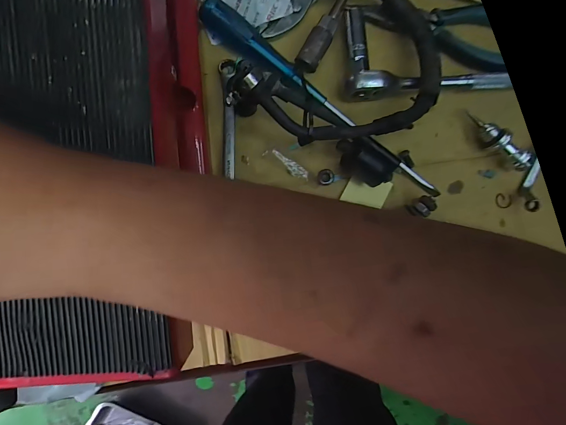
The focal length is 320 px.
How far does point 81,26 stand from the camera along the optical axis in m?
0.15

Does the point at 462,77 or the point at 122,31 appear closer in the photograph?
the point at 122,31

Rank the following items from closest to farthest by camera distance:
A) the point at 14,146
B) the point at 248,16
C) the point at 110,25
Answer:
the point at 14,146
the point at 110,25
the point at 248,16

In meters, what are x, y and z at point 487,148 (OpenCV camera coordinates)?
(0.214, -0.067, 0.330)

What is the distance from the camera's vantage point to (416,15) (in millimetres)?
300

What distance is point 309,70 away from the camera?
1.031ft

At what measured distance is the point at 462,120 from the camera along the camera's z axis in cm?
32.3

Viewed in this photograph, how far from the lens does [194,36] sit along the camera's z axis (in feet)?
0.92

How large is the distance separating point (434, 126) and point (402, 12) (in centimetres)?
11.7

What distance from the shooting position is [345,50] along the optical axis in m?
0.31

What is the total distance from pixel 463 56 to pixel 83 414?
4.334ft

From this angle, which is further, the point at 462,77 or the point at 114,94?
the point at 462,77

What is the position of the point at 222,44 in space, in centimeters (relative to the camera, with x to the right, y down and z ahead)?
(-6.0, -16.7, 31.4)

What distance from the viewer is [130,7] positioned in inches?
6.06

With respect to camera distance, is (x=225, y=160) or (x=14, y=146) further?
(x=225, y=160)

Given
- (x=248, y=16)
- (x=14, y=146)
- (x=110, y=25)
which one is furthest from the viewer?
(x=248, y=16)

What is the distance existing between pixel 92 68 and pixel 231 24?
0.18 m

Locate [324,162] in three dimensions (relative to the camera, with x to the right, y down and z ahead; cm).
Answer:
(4.3, -5.2, 32.5)

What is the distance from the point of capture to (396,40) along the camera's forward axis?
1.094ft

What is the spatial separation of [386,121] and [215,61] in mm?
177

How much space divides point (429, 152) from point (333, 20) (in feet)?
0.55

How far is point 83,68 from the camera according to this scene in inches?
6.12
